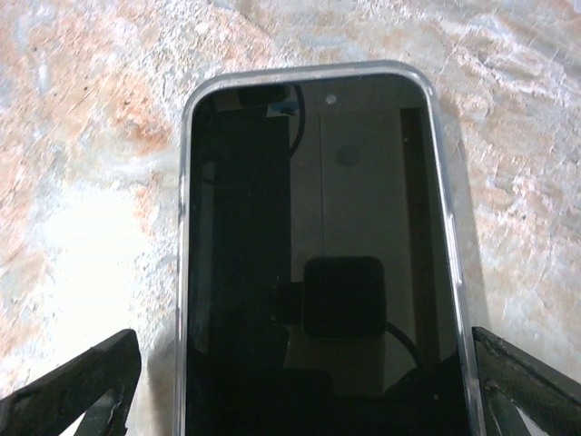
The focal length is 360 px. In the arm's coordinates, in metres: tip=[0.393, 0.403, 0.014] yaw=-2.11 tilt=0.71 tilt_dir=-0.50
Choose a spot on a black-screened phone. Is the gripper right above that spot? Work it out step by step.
Black-screened phone: at (318, 236)
Spot straight below the gripper: (301, 348)
Error right in the picture ~ 0.005 m
Error up in the picture ~ 0.029 m
Picture right, in the arm's axes = (cos(yaw), sin(yaw)) = (cos(-2.11), sin(-2.11)) = (-0.513, -0.858)
Picture up, in the arm's axes = (-sin(yaw), cos(yaw)) = (0.858, -0.513)
Move = error right * picture right + error up * picture up = 0.005 * (-0.513, -0.858) + 0.029 * (0.858, -0.513) = (0.022, -0.019) m
New position = tip + move = (0.393, 0.403) + (0.022, -0.019) = (0.415, 0.384) m
Distance to move = sqrt(0.022**2 + (-0.019)**2) = 0.029 m
Lined up (within 0.02 m)? 0.029 >= 0.02, so no
